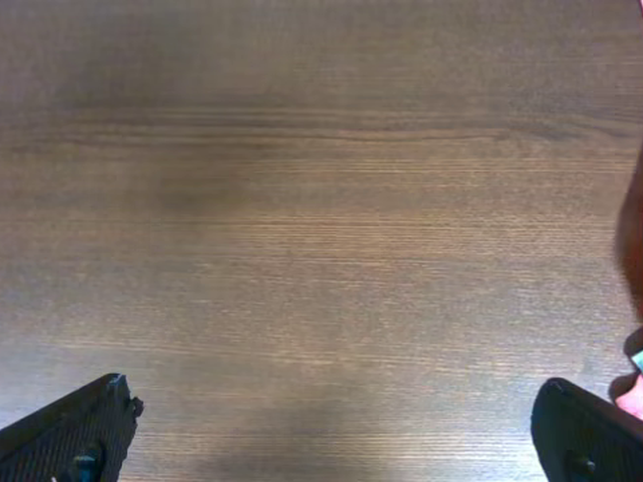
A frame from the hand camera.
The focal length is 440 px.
The camera is separated from the surface at (465,423) by 300mm.
The surface at (101,111) is farther from the camera than the surface at (348,233) by 55mm.
The surface at (476,356) is at a depth of 310mm.
The surface at (67,277) has a depth from the camera of 363mm.
From the viewpoint of this photo, the surface at (498,168) is 340mm away.
From the lens, the surface at (201,178) is about 369mm away.
